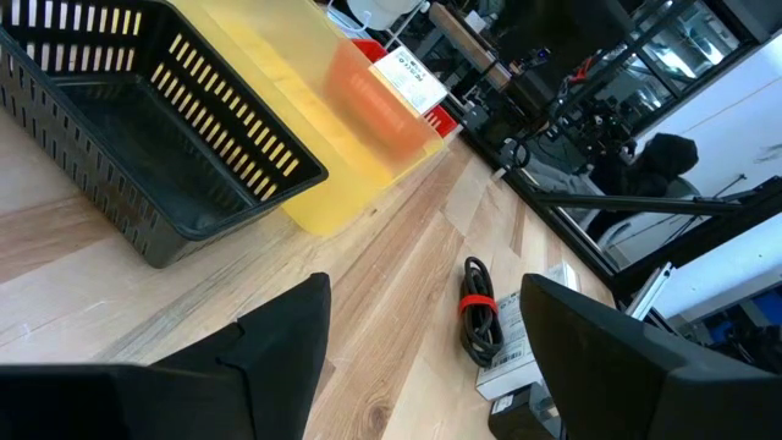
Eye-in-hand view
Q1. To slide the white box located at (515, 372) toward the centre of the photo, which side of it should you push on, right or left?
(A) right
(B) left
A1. A

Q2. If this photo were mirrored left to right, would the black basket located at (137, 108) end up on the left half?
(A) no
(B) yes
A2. A

